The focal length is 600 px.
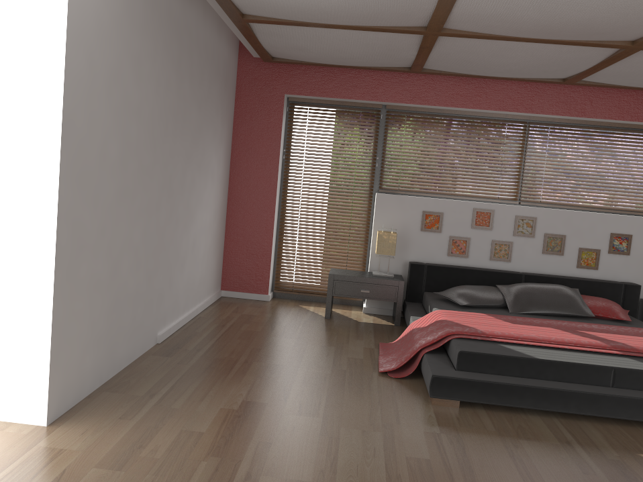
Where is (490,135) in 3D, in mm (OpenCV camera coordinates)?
(1725, -1070, 6064)

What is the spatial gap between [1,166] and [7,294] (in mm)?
588

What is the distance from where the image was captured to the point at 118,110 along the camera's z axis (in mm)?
3236

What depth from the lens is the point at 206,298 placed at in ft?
18.3

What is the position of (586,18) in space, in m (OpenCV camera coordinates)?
(1.53, -1.28, 3.42)

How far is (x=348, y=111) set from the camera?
610 centimetres

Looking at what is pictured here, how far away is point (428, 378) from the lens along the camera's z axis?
3.58 m

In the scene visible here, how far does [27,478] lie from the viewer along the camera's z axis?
91.4 inches

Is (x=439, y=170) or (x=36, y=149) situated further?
(x=439, y=170)

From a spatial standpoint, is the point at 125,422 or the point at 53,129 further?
the point at 125,422

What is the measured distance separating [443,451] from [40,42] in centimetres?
266

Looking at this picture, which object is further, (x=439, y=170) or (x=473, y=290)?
(x=439, y=170)

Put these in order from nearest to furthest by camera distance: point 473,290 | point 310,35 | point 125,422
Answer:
point 125,422, point 310,35, point 473,290

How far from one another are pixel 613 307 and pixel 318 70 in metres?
3.48

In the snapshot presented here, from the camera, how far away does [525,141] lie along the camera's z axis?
598cm

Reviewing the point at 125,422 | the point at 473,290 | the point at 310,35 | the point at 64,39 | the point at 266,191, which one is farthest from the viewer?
the point at 266,191

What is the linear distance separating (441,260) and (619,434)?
8.91 ft

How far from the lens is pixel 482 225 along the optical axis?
5.81 meters

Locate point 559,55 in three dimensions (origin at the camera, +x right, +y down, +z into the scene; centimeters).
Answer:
(177, -138, 444)

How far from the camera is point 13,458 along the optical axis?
8.09 ft

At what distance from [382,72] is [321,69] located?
598 millimetres

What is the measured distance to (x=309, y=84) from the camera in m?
5.91

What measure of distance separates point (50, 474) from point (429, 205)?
427 cm
